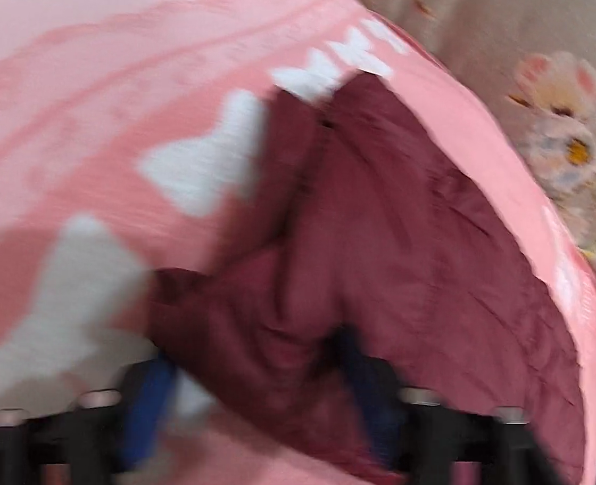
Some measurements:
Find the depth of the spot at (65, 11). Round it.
The depth is 17 centimeters.
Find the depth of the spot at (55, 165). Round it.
The depth is 14 centimeters.
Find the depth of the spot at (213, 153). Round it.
The depth is 19 centimeters.
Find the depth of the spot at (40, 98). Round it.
The depth is 14 centimeters.
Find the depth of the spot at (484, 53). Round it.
The depth is 48 centimeters.
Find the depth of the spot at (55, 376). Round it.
The depth is 10 centimeters.
